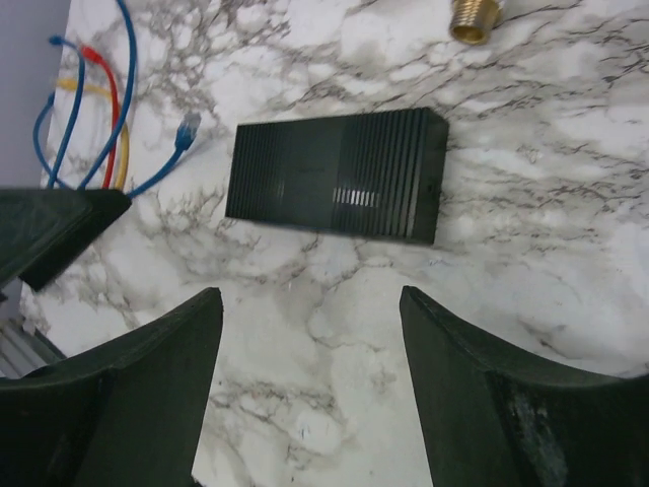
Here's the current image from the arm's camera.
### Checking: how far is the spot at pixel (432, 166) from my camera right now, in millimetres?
201 millimetres.

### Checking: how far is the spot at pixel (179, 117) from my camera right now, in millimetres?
361 millimetres.

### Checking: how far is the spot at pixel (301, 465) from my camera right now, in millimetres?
253 millimetres.

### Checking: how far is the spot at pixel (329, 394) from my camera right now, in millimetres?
245 millimetres.

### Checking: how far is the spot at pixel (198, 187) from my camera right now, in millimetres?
337 millimetres.

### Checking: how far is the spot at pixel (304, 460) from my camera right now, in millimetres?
252 millimetres.

